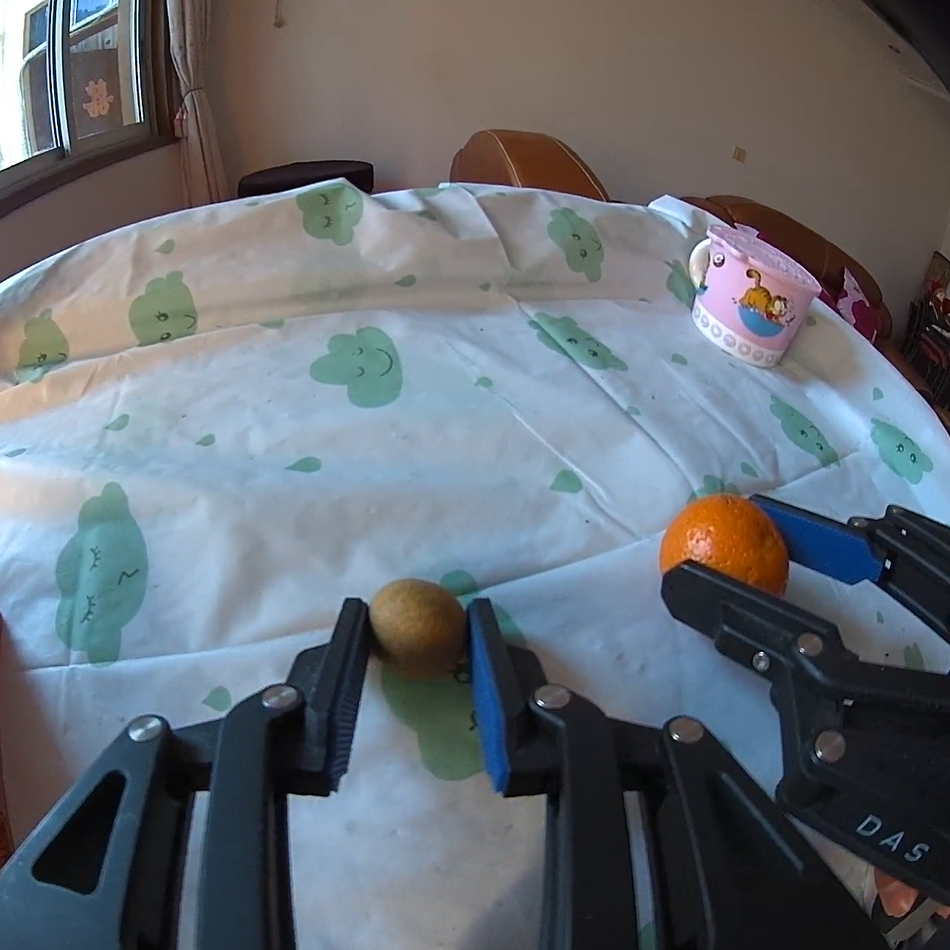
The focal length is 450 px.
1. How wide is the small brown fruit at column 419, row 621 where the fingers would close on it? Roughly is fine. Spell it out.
two centimetres
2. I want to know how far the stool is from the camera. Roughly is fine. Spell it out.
one hundred forty centimetres
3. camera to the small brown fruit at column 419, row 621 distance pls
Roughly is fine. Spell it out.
ten centimetres
